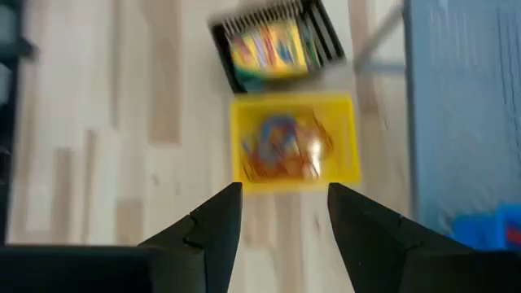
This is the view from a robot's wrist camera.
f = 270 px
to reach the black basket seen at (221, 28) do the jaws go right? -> no
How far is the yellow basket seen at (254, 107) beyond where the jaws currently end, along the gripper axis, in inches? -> roughly 9.9in
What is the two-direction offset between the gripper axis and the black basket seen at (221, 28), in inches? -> left by 2.6in, then up by 3.2in
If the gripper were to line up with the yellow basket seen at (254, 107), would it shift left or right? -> left
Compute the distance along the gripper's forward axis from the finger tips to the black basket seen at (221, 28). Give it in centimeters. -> roughly 30.0cm
